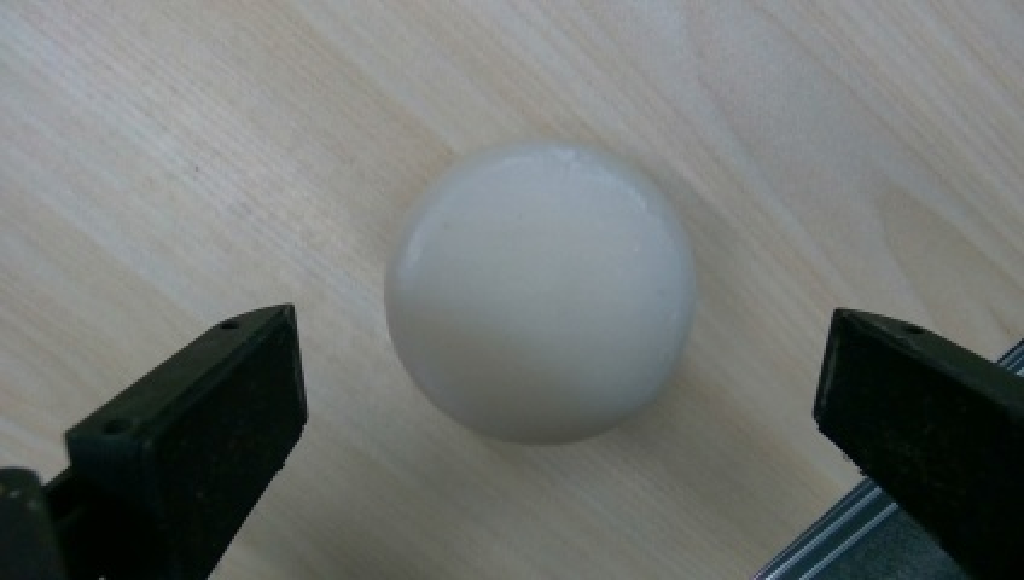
Q: is the round cream soap bar thinner than 5 inches across
(yes/no)
A: yes
Q: Estimate the distance between the camera and the round cream soap bar. [inches] A rough figure will do.
A: 4 inches
